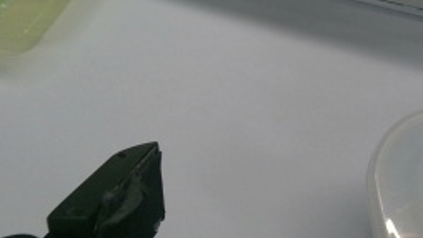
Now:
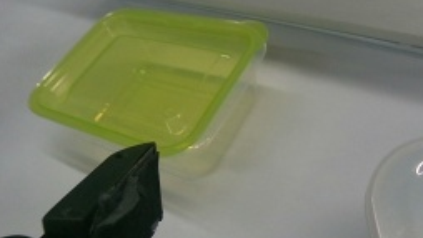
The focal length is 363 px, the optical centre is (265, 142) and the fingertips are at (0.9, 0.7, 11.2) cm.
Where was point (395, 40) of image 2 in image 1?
[399, 2]
